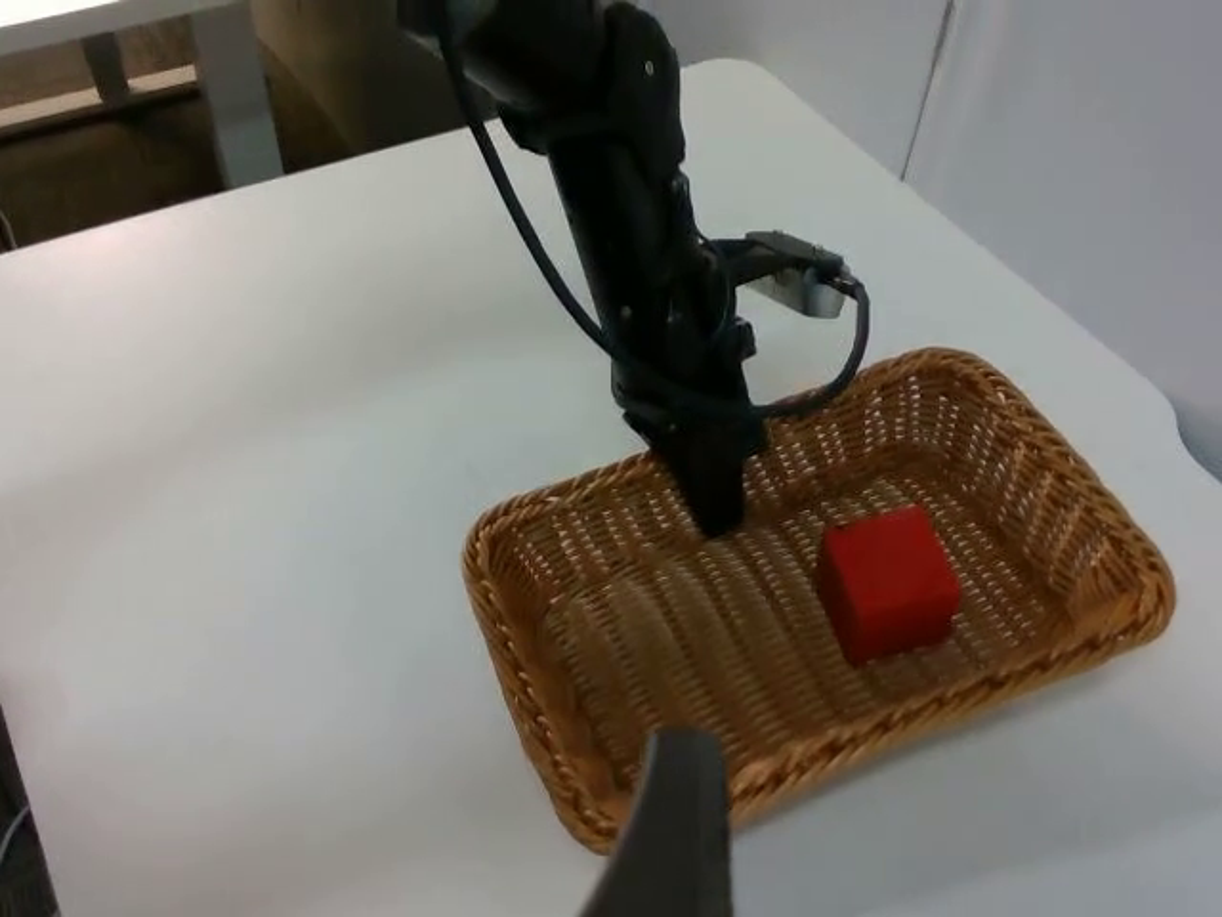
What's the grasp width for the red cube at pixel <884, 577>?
My estimate is 6.4 centimeters.

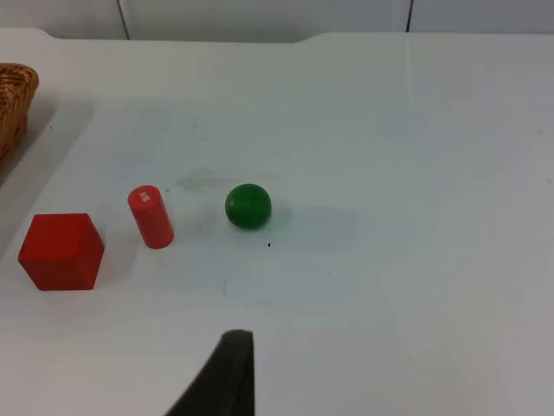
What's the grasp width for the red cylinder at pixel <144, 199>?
My estimate is 2.7 centimeters.

